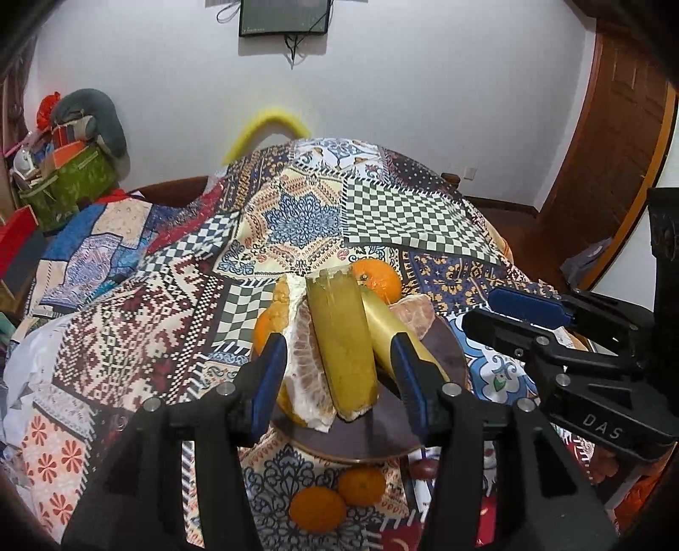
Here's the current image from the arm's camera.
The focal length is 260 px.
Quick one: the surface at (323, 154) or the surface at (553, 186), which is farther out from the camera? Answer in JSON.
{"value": "surface at (553, 186)"}
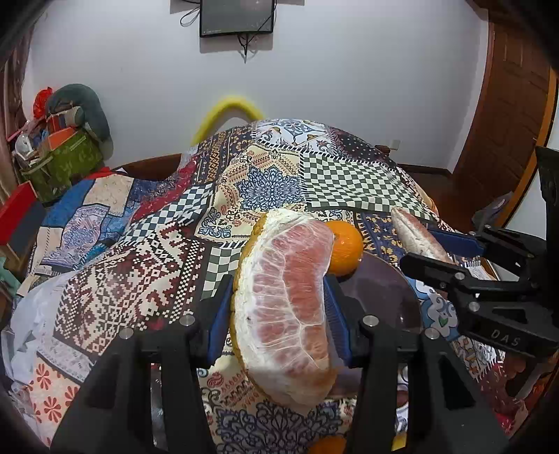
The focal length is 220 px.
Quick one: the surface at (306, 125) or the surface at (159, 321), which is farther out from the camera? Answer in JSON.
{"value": "surface at (306, 125)"}
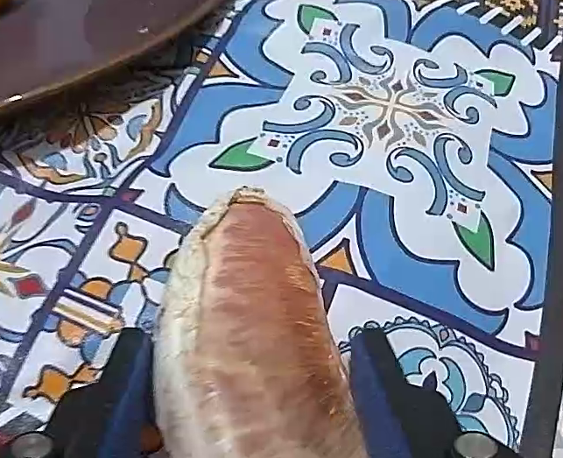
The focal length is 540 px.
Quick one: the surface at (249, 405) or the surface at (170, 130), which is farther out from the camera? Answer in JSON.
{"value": "surface at (170, 130)"}
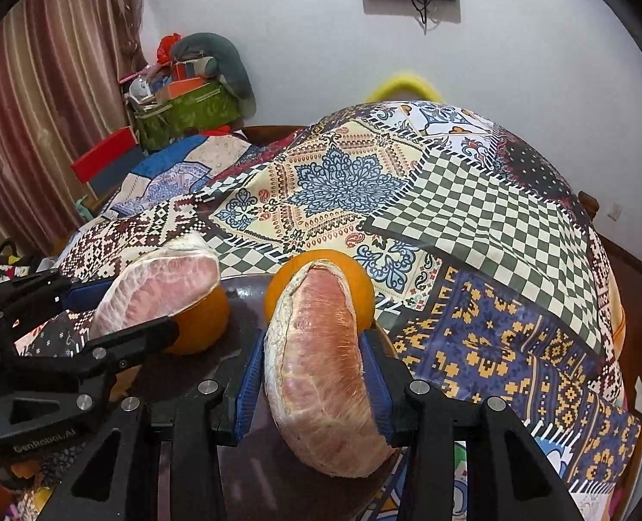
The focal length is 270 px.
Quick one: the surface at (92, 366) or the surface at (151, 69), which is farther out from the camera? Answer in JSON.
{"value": "surface at (151, 69)"}
